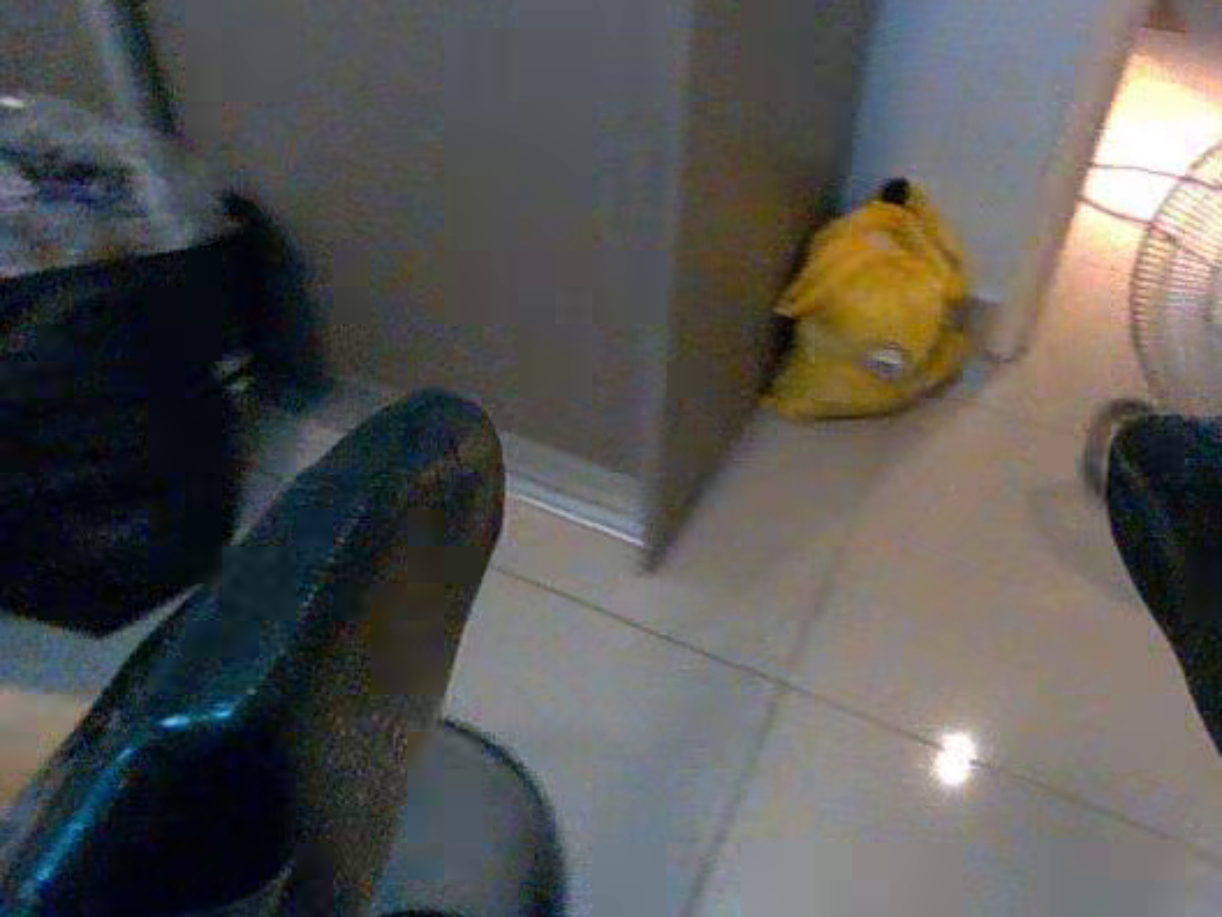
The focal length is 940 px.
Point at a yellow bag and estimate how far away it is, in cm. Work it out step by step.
Location: (875, 292)
Endpoints: (865, 204), (865, 413)
Size in pixels = 413 - 204 = 209 px
Physical size ~ 25.0 cm
Depth = focal length * physical size / size in pixels = 940 * 25.0 / 209 = 112.4 cm
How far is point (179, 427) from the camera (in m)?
0.91
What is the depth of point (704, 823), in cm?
80.9
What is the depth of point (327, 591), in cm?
6.4
